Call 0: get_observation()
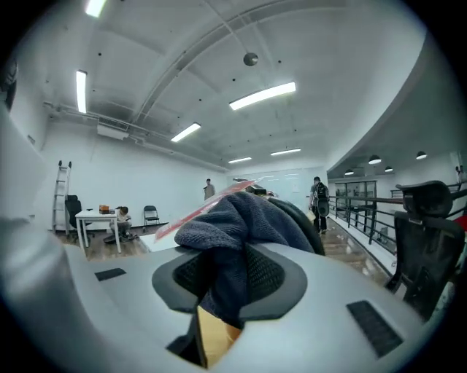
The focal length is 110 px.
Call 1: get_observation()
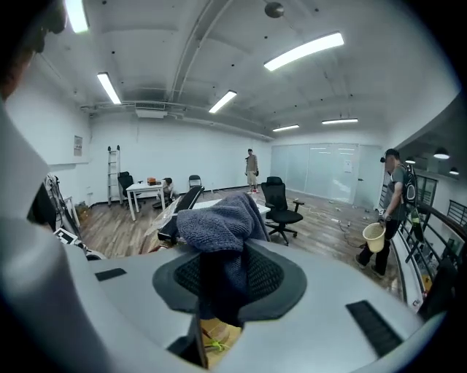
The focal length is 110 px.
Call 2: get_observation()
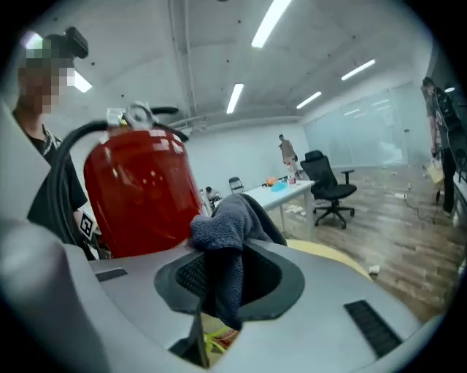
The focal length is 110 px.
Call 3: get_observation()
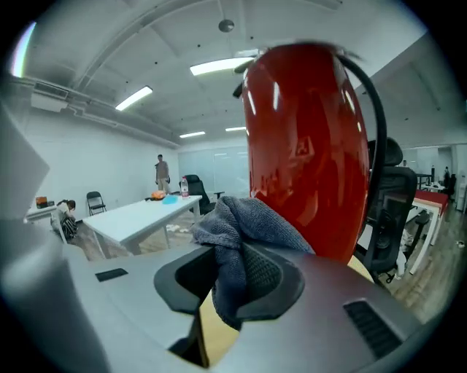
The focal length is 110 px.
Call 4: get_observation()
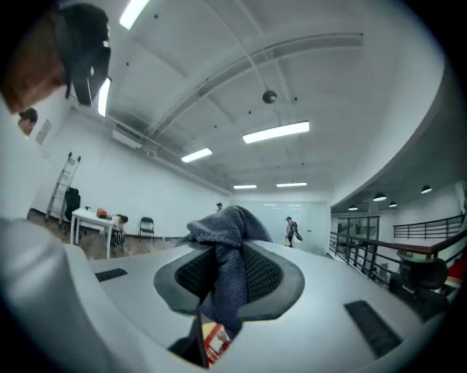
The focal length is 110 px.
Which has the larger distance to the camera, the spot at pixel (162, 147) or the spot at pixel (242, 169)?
The spot at pixel (242, 169) sits farther back.
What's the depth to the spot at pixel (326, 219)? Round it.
I'd estimate 3.8 m.
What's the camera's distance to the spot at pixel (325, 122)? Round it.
Roughly 2.1 m.
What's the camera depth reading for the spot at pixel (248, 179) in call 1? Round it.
Estimated at 4.8 m.
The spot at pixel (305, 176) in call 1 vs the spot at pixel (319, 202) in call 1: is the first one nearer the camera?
No
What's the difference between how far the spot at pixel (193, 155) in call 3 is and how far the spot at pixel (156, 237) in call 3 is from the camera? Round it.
Roughly 4.3 m farther from the camera.
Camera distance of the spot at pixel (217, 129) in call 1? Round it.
About 4.4 m.
